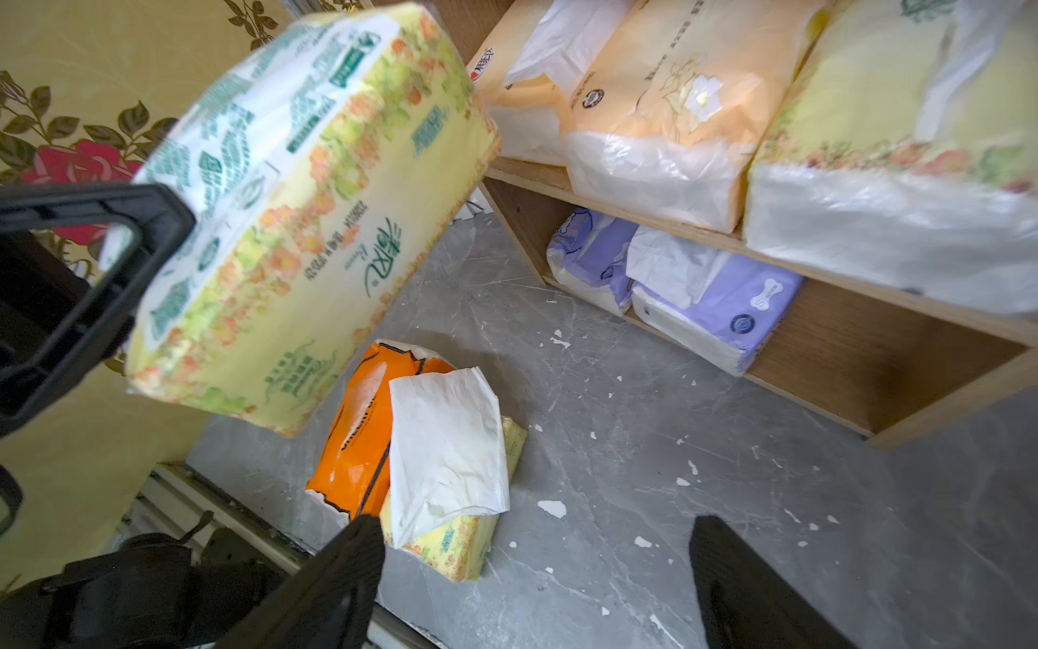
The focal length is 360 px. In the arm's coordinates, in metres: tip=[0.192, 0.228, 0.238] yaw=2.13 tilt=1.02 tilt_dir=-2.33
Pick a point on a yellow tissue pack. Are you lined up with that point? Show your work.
Yellow tissue pack: pixel (330, 154)
Spot straight below the gripper: (643, 541)
Gap right in the image ≈ -0.039 m
Gap up in the image ≈ 0.087 m
Image right, in the arm's axes = (cos(yaw), sin(yaw)) = (cos(2.13), sin(2.13)) = (-0.531, 0.848)
Image up, in the arm's axes = (-sin(yaw), cos(yaw)) = (-0.848, -0.531)
Move = gap right * image right + gap up * image up = -0.039 * (-0.531, 0.848) + 0.087 * (-0.848, -0.531) = (-0.053, -0.079) m
Goal = tip + move = (0.192, 0.228) + (-0.053, -0.079) = (0.139, 0.149) m
Length of the move = sqrt((-0.053)^2 + (-0.079)^2) = 0.095 m
Lined up (within 0.02 m)? 0.095 >= 0.02, so no
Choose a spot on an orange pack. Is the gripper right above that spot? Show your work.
Orange pack: pixel (351, 476)
Spot straight below the gripper: (643, 541)
Gap right in the image ≈ -0.231 m
Gap up in the image ≈ 0.043 m
Image right, in the arm's axes = (cos(yaw), sin(yaw)) = (cos(2.13), sin(2.13)) = (-0.531, 0.848)
Image up, in the arm's axes = (-sin(yaw), cos(yaw)) = (-0.848, -0.531)
Move = gap right * image right + gap up * image up = -0.231 * (-0.531, 0.848) + 0.043 * (-0.848, -0.531) = (0.086, -0.219) m
Goal = tip + move = (0.192, 0.228) + (0.086, -0.219) = (0.278, 0.009) m
Length of the move = sqrt(0.086^2 + (-0.219)^2) = 0.235 m
Lined up (within 0.02 m)? 0.235 >= 0.02, so no
